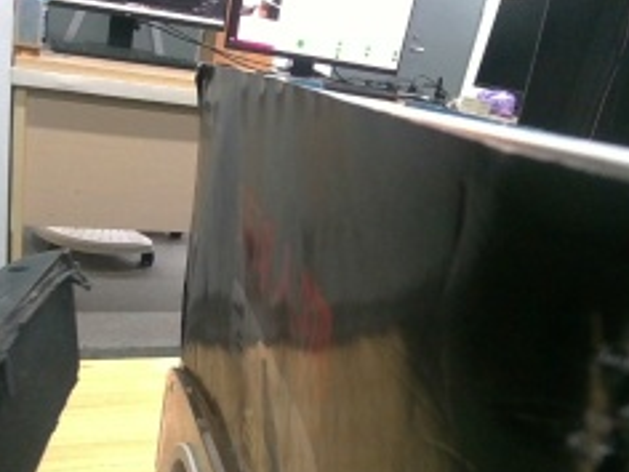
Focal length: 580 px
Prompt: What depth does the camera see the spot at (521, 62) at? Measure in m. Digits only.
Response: 2.159

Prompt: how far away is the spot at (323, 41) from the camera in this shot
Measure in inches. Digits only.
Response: 74.9

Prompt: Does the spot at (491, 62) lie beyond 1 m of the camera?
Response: Yes.

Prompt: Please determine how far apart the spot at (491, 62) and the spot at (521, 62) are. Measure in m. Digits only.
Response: 0.156

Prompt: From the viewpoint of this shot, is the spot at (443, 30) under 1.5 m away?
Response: No.

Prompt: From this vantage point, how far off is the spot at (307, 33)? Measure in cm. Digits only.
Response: 187.1

